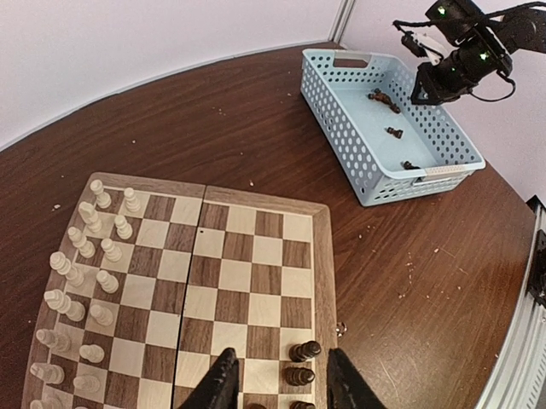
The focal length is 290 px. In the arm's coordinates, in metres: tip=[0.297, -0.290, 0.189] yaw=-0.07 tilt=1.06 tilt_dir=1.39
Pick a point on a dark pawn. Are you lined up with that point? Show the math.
Dark pawn: at (300, 353)
Where the gripper would land, going straight down: (246, 378)
Error right in the image ≈ 0.040 m
Error up in the image ≈ 0.021 m
Image right, in the arm's axes = (cos(yaw), sin(yaw)) = (cos(-0.07), sin(-0.07)) = (0.998, -0.070)
Image up, in the arm's axes = (-sin(yaw), cos(yaw)) = (0.070, 0.998)
Move = error right × image right + error up × image up = 0.040 × (0.998, -0.070) + 0.021 × (0.070, 0.998) = (0.041, 0.018) m
New position = tip + move = (0.297, -0.290) + (0.041, 0.018) = (0.338, -0.272) m
Length of the move = √(0.041² + 0.018²) = 0.045 m
Lined up (within 0.02 m)? 0.045 ≥ 0.02, so no
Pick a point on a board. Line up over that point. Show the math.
Board: at (223, 268)
Where the gripper would land, going straight down: (246, 378)
Error right in the image ≈ -0.029 m
Error up in the image ≈ 0.099 m
Image right, in the arm's axes = (cos(yaw), sin(yaw)) = (cos(-0.07), sin(-0.07)) = (0.998, -0.070)
Image up, in the arm's axes = (-sin(yaw), cos(yaw)) = (0.070, 0.998)
Move = error right × image right + error up × image up = -0.029 × (0.998, -0.070) + 0.099 × (0.070, 0.998) = (-0.022, 0.101) m
New position = tip + move = (0.297, -0.290) + (-0.022, 0.101) = (0.275, -0.189) m
Length of the move = √((-0.022)² + 0.101²) = 0.103 m
Lined up already (within 0.02 m)? 0.103 ≥ 0.02, so no
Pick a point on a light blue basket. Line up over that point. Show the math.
Light blue basket: at (327, 97)
Where the gripper would land, going straight down: (246, 378)
Error right in the image ≈ 0.086 m
Error up in the image ≈ 0.368 m
Image right, in the arm's axes = (cos(yaw), sin(yaw)) = (cos(-0.07), sin(-0.07)) = (0.998, -0.070)
Image up, in the arm's axes = (-sin(yaw), cos(yaw)) = (0.070, 0.998)
Move = error right × image right + error up × image up = 0.086 × (0.998, -0.070) + 0.368 × (0.070, 0.998) = (0.112, 0.361) m
New position = tip + move = (0.297, -0.290) + (0.112, 0.361) = (0.409, 0.071) m
Length of the move = √(0.112² + 0.361²) = 0.378 m
Lined up already (within 0.02 m)? 0.378 ≥ 0.02, so no
